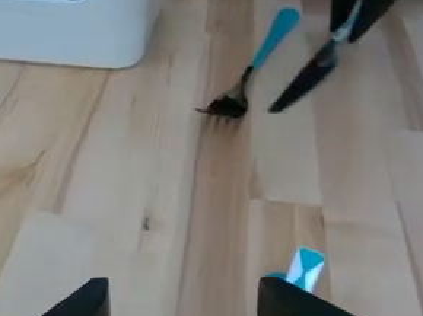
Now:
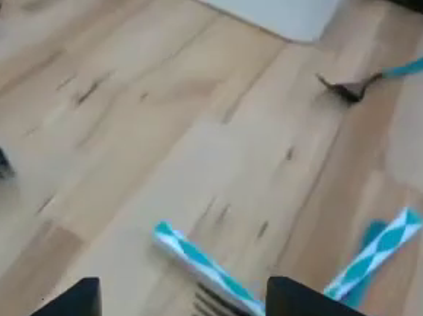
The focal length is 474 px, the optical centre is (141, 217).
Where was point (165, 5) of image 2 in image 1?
out of view
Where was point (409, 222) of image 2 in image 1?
[306, 268]
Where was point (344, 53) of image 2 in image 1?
[178, 61]
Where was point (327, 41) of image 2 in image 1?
[154, 54]
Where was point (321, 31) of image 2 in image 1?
[143, 47]
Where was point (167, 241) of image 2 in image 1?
out of view
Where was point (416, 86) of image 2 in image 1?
[265, 71]
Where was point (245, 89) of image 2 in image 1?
[75, 153]
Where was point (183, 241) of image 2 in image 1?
out of view
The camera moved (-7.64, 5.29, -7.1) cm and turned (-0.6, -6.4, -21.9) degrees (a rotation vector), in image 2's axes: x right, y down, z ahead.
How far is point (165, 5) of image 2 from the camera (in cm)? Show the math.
Match in image 1: out of view, so can't triangulate
Estimated depth ≈ 45.9 cm
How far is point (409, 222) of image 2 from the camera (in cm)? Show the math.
Match in image 1: (306, 268)
Lens distortion: small
With the camera's turn undone = (306, 268) rotated by (0.6, 6.4, 21.9) degrees = (334, 336)
Shift in y = 336 - 222 = 114 px
Pixels from centre = 336 - 217 = 119 px
Depth = (focal length * move down - pixels from centre * move ahead) / shift = (474 * 5.29 - 119 * (-7.1)) / 114 = (2507.46 - (-844.9)) / 114 = 3352.36 / 114 = 29.4 cm
